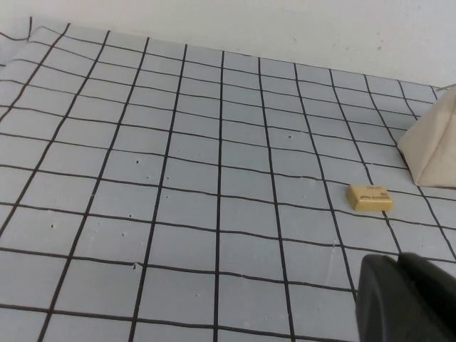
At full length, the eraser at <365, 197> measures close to 3.8 centimeters.
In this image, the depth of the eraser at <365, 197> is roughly 37.5 centimeters.
